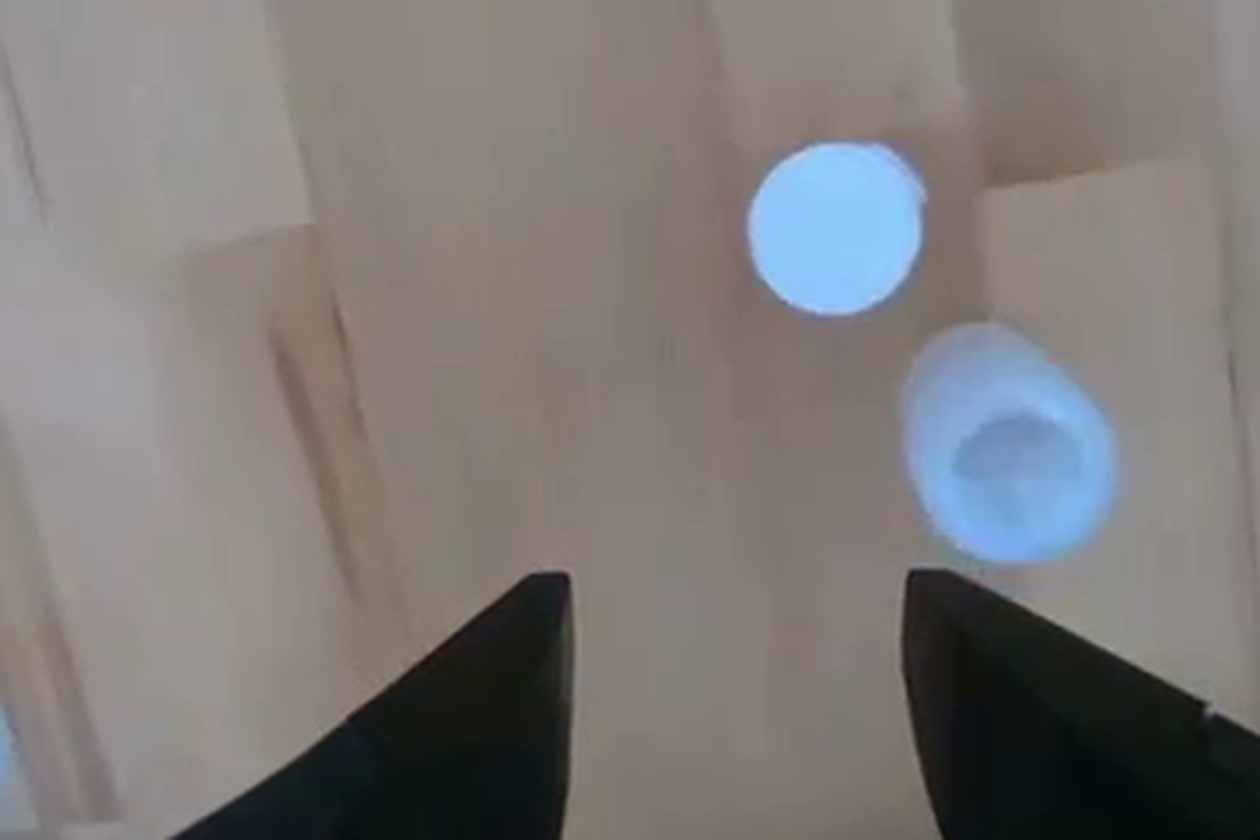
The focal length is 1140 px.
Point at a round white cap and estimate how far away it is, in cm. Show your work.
Position in the image: (838, 204)
Edges: (750, 229), (922, 229)
Size in pixels = 922 - 750 = 172 px
Actual size ~ 2.5 cm
Depth = focal length * actual size / size in pixels = 1140 * 2.5 / 172 = 16.6 cm
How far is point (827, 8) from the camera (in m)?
0.223
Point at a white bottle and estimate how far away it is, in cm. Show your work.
Position in the image: (1009, 435)
Edges: (930, 519), (1071, 378)
Size in pixels = sqrt((1071 - 930)**2 + (519 - 378)**2) = 199 px
Actual size ~ 3.1 cm
Depth = focal length * actual size / size in pixels = 1140 * 3.1 / 199 = 17.8 cm
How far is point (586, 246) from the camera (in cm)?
24.2
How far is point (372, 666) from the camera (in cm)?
27.3
